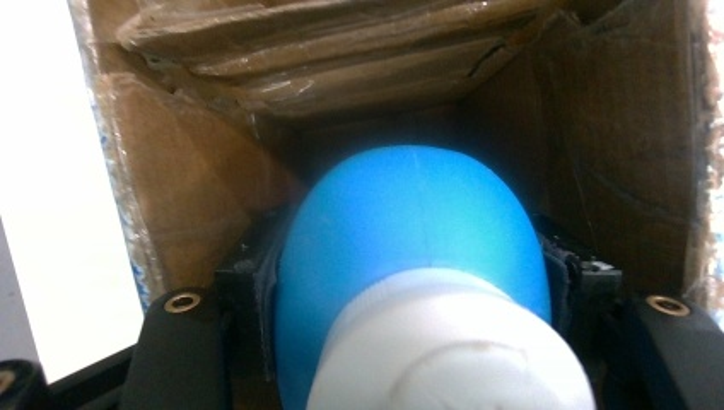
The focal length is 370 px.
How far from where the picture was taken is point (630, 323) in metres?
0.07

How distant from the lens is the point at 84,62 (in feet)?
0.21

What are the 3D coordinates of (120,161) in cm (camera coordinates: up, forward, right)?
(0.8, 6.6, -4.3)

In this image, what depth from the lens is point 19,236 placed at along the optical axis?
10.22 inches

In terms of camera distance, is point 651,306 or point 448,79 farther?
point 448,79

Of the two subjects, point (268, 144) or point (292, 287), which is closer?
point (292, 287)

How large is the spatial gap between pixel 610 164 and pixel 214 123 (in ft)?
0.33

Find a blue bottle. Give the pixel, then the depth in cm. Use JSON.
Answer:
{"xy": [410, 231], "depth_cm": 7.5}

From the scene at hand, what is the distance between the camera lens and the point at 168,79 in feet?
0.27

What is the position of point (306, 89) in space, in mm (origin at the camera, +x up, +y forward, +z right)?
(40, 128, -19)

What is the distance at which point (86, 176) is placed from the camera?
9.80 inches

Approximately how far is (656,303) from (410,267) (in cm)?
4.3

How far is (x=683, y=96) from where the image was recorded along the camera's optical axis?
64 millimetres

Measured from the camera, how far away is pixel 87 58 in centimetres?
6.5

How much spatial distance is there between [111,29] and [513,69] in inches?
4.61

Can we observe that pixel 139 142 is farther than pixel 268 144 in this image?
No

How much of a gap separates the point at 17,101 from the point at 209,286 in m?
0.28

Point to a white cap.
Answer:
(444,340)

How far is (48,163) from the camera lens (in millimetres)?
252
